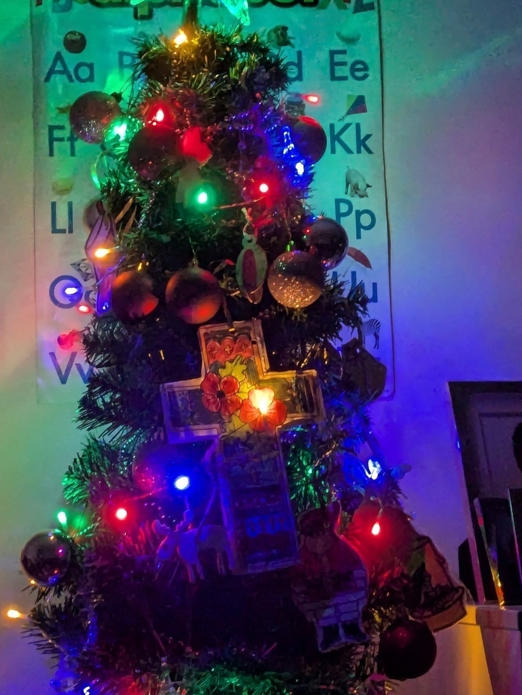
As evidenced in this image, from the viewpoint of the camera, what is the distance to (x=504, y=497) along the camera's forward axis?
2.04 meters

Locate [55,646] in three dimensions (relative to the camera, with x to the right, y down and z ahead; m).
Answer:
(-0.32, 0.46, 1.87)

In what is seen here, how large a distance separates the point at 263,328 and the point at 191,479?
248mm

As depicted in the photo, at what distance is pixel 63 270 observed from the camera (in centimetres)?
224

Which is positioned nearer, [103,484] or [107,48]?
[103,484]

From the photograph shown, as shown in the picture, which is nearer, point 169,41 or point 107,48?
point 169,41

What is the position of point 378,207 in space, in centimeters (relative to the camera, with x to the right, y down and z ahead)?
(23, -27, 232)

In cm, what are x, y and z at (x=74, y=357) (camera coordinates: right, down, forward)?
(-35, 2, 224)

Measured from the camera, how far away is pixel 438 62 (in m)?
2.36

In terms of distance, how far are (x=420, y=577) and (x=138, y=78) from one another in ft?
3.16

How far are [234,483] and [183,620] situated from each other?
0.21 m

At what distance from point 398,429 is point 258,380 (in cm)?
61

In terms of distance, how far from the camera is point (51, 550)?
5.98 ft

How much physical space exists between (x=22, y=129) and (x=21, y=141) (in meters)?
0.02

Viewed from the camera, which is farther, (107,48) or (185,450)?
(107,48)

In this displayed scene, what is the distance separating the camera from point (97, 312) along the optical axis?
1.96 meters

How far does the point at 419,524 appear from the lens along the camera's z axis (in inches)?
90.4

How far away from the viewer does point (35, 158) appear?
7.42 feet

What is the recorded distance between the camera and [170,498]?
5.85 feet

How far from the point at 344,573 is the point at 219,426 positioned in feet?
0.89

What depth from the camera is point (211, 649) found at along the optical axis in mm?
1730
